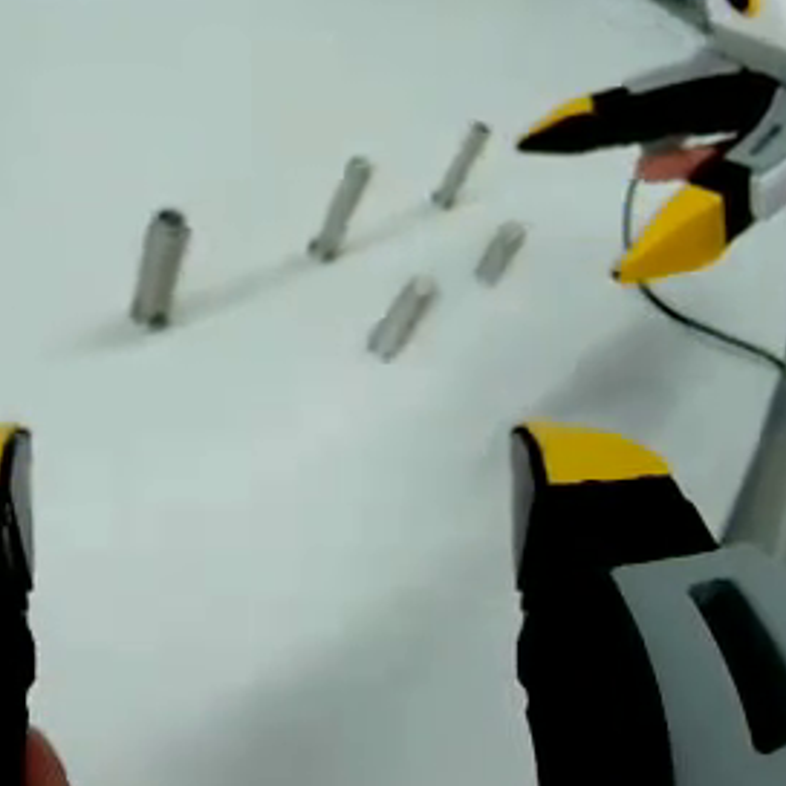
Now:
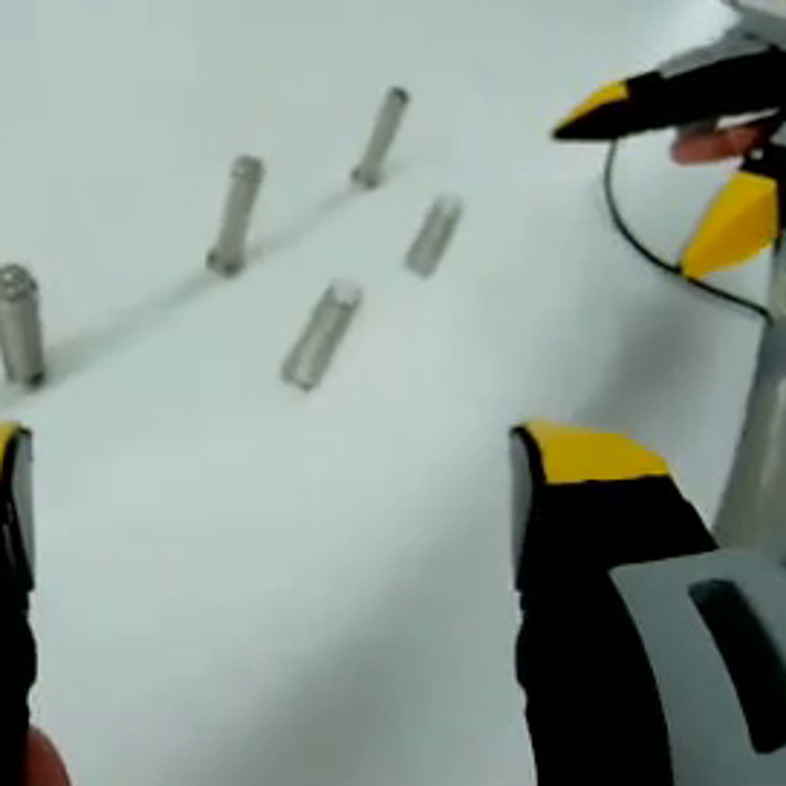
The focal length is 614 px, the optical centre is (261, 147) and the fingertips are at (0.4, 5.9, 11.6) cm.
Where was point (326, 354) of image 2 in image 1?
[405, 336]
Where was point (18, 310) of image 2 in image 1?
[167, 249]
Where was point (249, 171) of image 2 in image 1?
[361, 171]
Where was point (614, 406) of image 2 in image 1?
[644, 418]
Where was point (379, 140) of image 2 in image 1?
[459, 167]
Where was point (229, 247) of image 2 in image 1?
[331, 236]
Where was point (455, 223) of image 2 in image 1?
[518, 247]
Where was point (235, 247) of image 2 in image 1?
[336, 237]
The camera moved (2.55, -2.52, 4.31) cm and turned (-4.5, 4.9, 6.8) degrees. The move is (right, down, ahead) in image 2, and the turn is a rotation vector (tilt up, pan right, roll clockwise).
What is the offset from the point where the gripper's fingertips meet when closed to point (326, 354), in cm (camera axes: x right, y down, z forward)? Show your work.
Match in image 1: (405, 336)
Lens distortion: small
Corrected for the turn = (405, 336) rotated by (4.5, -4.9, -6.8) degrees = (366, 267)
Disparity in y = 267 - 354 = -87 px
Pixels from centre = 267 - 147 = 120 px
Depth = (focal length × move down - pixels from centre × move ahead) / disparity = (614 × (-2.52) - 120 × 4.31) / (-87) = (-1547.28 - 517.2) / (-87) = -2064.48 / (-87) = 23.7 cm
Right of the camera ≈ 2.6 cm
Down from the camera ≈ 8.4 cm
From the fingertips = (right, down, depth) - fingertips = (2.6, 8.4, 23.7) - (0.4, 5.9, 11.6) = (2.2, 2.5, 12.1) cm
Between the fingers? no
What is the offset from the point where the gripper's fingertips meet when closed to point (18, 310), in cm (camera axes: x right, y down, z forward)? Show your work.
Match in image 1: (167, 249)
Lens distortion: too large to triangulate
Estimated depth ≈ 17.0 cm
Right of the camera ≈ -7.3 cm
Down from the camera ≈ 4.9 cm
From the fingertips = (right, down, depth) - fingertips = (-7.3, 4.9, 17.0) - (0.4, 5.9, 11.6) = (-7.7, -1.0, 5.4) cm
Between the fingers? no
